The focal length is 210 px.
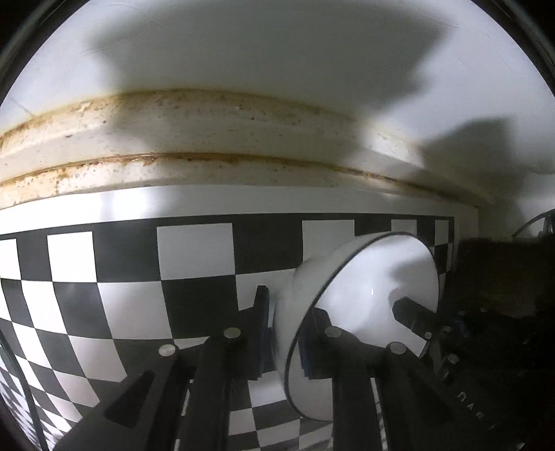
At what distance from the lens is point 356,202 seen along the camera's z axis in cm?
14.2

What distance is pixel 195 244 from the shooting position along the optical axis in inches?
4.20

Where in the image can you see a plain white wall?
(278,52)

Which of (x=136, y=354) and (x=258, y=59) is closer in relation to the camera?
(x=258, y=59)

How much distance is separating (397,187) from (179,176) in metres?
0.167

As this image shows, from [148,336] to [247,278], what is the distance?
7.2 centimetres

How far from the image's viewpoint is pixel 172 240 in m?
0.102

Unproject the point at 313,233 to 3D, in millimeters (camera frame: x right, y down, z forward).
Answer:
(21, -1, 127)

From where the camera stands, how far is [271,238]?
118 millimetres

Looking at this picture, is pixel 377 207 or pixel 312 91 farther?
pixel 377 207

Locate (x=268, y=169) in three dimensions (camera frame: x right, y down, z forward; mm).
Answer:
(-6, -39, 120)

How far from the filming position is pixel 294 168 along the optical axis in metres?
0.126

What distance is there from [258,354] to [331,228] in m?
0.091

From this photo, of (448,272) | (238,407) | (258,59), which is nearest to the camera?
(258,59)

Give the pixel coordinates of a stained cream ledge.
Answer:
[208,139]

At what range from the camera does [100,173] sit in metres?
0.084

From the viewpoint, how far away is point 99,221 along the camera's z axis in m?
0.085

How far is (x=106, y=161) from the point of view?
0.278 ft
